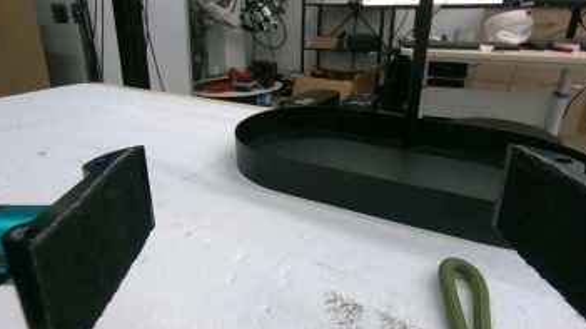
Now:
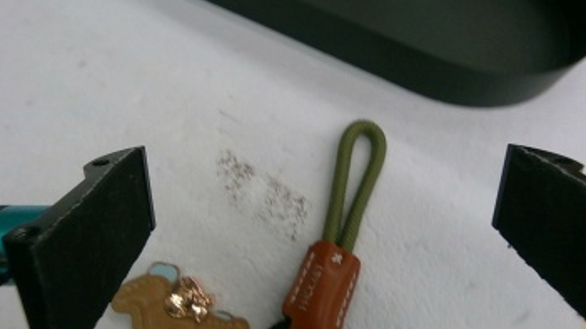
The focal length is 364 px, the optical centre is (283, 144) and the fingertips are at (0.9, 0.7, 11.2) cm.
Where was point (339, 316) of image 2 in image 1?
out of view
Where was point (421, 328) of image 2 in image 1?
out of view
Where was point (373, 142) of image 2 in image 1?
[469, 279]
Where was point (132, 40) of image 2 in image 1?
[230, 218]
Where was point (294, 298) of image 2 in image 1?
out of view
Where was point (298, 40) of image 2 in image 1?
[368, 214]
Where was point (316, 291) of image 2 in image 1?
out of view
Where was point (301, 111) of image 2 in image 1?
[390, 260]
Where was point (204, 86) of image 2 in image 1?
[297, 245]
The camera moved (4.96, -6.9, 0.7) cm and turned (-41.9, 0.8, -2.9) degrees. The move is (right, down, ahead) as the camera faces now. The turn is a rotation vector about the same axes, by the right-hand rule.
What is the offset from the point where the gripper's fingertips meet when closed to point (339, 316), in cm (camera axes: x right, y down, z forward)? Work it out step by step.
Same point in image 1: out of view, so can't triangulate
Depth ≈ 13.6 cm
Right of the camera = (x - centre x) * depth / focal length = (339 - 283) * 13.6 / 364 = 2.1 cm
Down from the camera = (y - centre y) * depth / focal length = (316 - 144) * 13.6 / 364 = 6.4 cm
From the fingertips = (right, down, depth) - fingertips = (2.1, 6.4, 13.6) - (0.9, 0.7, 11.2) = (1.2, 5.7, 2.4) cm
If I closed now, would that point be between the fingertips? no
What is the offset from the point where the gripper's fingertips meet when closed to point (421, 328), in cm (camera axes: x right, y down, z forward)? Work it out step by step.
Same point in image 1: out of view, so can't triangulate
Depth ≈ 14.6 cm
Right of the camera = (x - centre x) * depth / focal length = (421 - 283) * 14.6 / 364 = 5.5 cm
Down from the camera = (y - centre y) * depth / focal length = (328 - 144) * 14.6 / 364 = 7.4 cm
From the fingertips = (right, down, depth) - fingertips = (5.5, 7.4, 14.6) - (0.9, 0.7, 11.2) = (4.6, 6.7, 3.4) cm
If I closed now, would that point be between the fingertips? no
